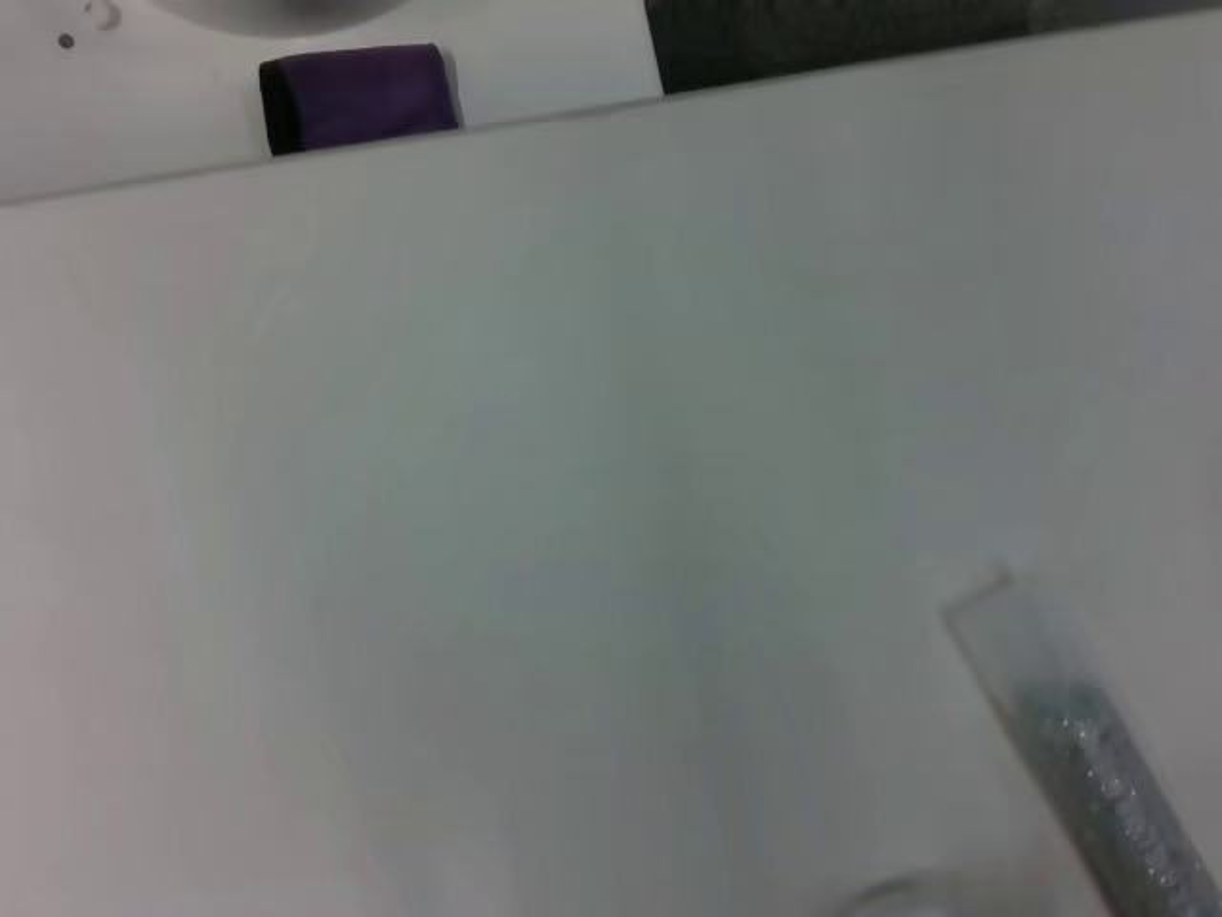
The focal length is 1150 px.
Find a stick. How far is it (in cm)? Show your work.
Location: (1098, 765)
Edges: (1040, 786), (1132, 734)
Apparent span = sqrt((1132 - 1040)^2 + (786 - 734)^2) = 106 px
Real span: about 1.6 cm
Distance = focal length * real span / apparent span = 1150 * 1.6 / 106 = 17.4 cm
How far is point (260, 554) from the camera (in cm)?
16.5
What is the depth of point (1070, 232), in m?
0.193
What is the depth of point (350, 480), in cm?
16.8
